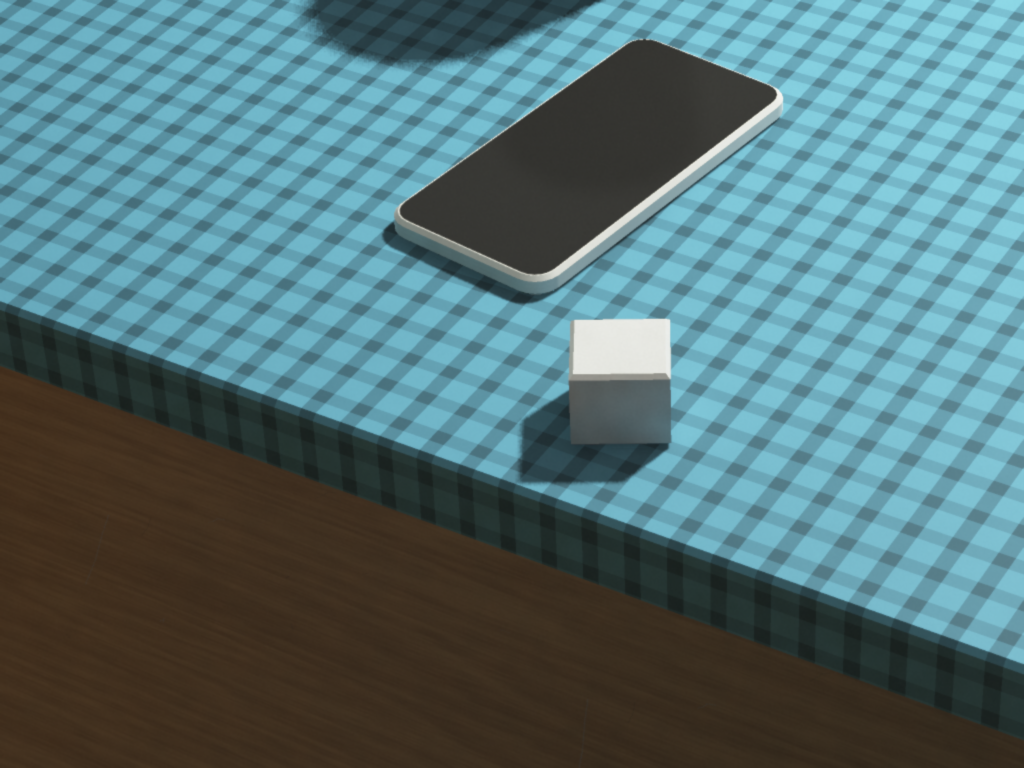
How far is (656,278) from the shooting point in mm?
1062

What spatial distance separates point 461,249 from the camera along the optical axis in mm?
1067

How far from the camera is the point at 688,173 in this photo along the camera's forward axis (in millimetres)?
1098

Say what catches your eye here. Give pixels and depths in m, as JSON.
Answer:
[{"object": "block", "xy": [620, 381], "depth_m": 0.975}]

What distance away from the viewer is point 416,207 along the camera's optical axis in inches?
42.75

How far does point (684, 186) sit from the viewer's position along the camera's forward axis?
43.24 inches

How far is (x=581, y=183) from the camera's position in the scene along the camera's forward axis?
1.093 metres

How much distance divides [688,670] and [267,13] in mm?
774

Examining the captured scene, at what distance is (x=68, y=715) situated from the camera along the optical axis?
1.875 meters

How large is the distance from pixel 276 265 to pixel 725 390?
16.9 centimetres

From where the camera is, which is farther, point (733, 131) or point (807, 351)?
point (733, 131)

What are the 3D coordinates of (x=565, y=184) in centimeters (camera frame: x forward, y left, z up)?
(109.3, -1.9, 7.0)

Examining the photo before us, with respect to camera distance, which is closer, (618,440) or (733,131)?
(618,440)

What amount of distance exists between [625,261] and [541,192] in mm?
43

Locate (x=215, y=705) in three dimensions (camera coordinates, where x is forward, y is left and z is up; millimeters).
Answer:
(1877, 178, -193)

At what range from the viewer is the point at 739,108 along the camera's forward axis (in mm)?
1127

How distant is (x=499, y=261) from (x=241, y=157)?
0.407 feet

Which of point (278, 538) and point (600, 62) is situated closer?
point (600, 62)
